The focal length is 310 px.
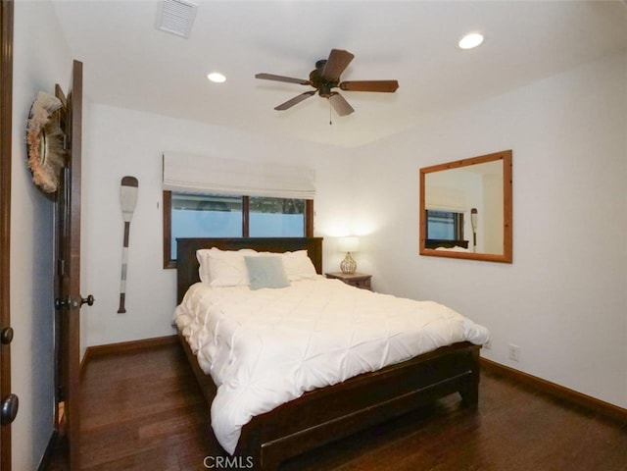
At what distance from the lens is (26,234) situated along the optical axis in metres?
1.38

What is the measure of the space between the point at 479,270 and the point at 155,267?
10.9 ft

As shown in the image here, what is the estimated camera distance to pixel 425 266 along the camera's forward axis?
349cm

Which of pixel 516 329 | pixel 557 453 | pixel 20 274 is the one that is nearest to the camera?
pixel 20 274

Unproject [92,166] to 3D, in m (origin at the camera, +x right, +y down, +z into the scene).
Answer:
(-2.16, -0.68, 3.02)

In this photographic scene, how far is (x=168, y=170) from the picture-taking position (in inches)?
130

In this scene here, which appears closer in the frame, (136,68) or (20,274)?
(20,274)

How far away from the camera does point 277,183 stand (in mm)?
3943

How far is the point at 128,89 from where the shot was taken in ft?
9.00

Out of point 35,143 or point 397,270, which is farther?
point 397,270

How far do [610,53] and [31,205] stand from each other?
367cm

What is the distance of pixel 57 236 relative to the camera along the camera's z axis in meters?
1.81

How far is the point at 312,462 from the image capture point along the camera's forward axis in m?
1.69

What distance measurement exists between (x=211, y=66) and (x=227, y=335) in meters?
1.95

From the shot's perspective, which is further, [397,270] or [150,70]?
[397,270]

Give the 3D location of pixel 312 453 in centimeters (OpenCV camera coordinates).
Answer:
(-1, 124, 176)

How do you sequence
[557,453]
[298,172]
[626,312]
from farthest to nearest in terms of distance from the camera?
[298,172] > [626,312] > [557,453]

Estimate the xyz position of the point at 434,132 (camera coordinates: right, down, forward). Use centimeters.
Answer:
(134, -113, 341)

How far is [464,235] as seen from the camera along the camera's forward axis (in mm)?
3146

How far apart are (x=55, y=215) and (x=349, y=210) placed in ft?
11.4

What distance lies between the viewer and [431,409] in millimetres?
2189

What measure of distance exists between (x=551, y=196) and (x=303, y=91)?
7.36 feet

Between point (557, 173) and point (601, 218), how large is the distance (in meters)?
0.45
